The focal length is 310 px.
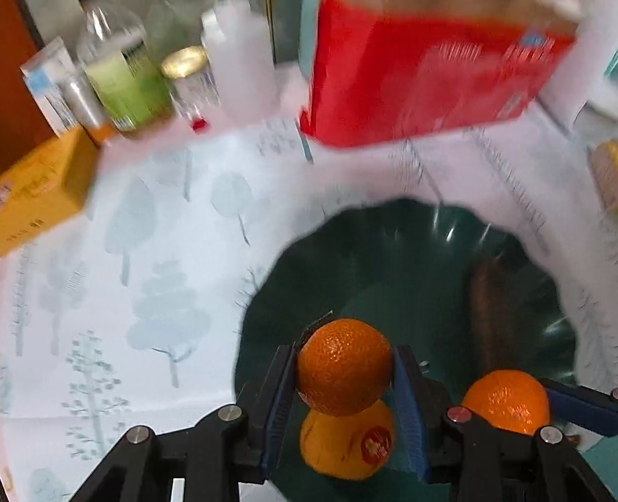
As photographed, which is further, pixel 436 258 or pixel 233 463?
pixel 436 258

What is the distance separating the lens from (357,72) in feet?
0.62

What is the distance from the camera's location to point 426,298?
206mm

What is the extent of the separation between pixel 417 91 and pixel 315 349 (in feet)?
0.70

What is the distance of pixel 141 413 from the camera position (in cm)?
18.3

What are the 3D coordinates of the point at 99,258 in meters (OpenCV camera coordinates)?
(-0.193, 0.002, 0.243)

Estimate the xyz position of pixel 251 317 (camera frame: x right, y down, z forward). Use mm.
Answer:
(-35, 40, 186)

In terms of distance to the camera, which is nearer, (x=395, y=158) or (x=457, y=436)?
(x=457, y=436)

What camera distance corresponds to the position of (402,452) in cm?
16.2

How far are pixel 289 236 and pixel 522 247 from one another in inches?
7.12

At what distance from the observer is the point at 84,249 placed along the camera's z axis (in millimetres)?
248

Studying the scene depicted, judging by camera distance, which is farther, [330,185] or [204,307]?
[330,185]

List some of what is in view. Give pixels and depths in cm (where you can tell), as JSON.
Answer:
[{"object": "dark brown banana", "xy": [491, 317], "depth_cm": 16.8}, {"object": "yellow box", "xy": [37, 190]}, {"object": "red sticker", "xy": [377, 445], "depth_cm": 12.7}, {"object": "dark green scalloped plate", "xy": [392, 266], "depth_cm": 21.6}]

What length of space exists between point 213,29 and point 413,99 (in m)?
0.19

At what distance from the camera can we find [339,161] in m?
0.27

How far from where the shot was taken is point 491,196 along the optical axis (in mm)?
252

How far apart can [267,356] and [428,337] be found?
10.6cm

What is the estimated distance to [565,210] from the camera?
0.799 feet
